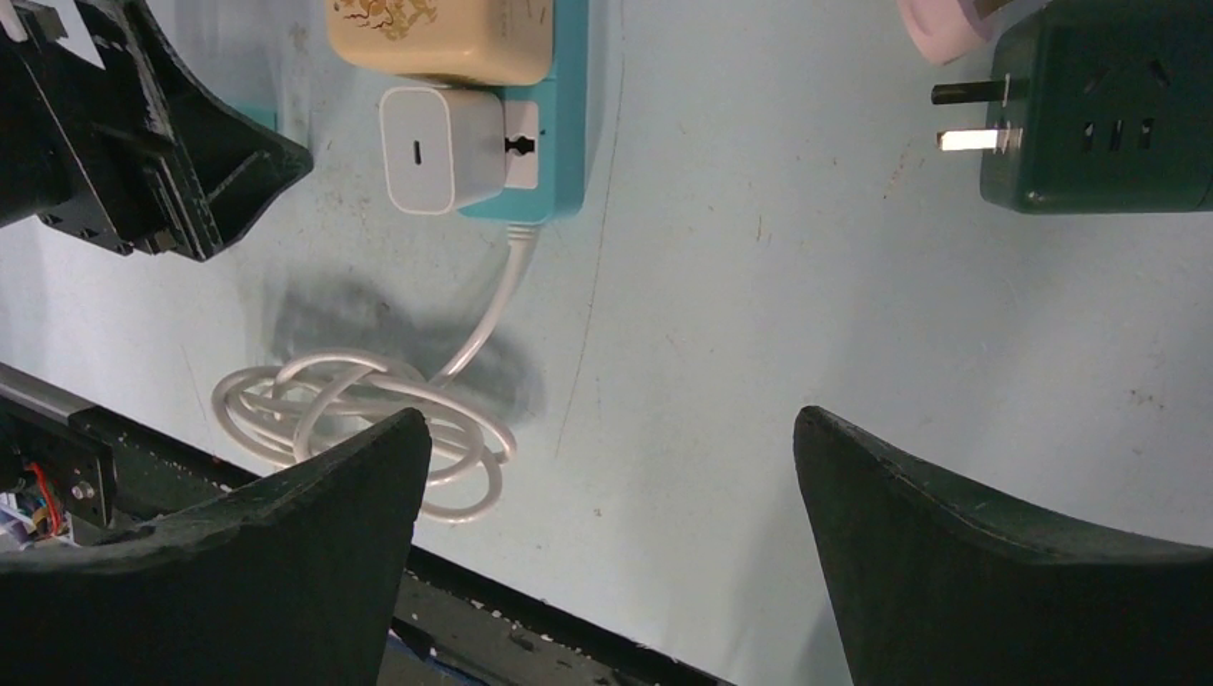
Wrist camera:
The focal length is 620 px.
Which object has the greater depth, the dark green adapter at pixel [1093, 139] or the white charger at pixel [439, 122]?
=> Probably the white charger.
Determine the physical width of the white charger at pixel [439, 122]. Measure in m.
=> About 0.046 m across.
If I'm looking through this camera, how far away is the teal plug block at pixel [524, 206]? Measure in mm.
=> 252 mm from the camera.
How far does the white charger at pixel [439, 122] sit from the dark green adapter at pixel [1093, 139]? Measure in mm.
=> Estimated: 193 mm.
